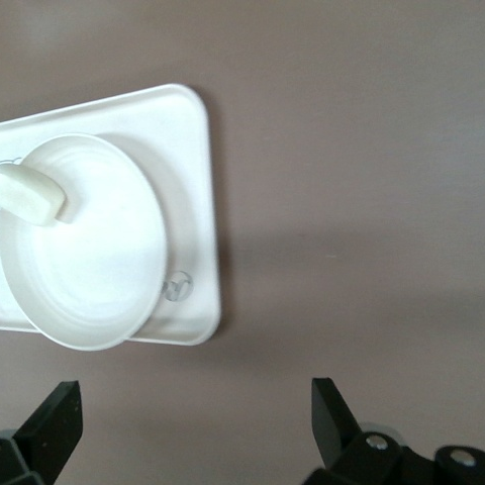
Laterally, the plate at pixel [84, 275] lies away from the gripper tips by 122 millimetres left.
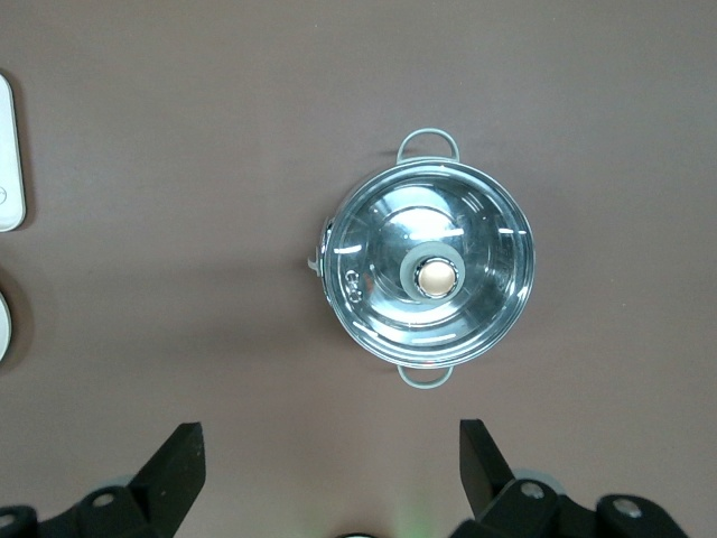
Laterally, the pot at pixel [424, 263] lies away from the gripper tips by 78 millimetres right.
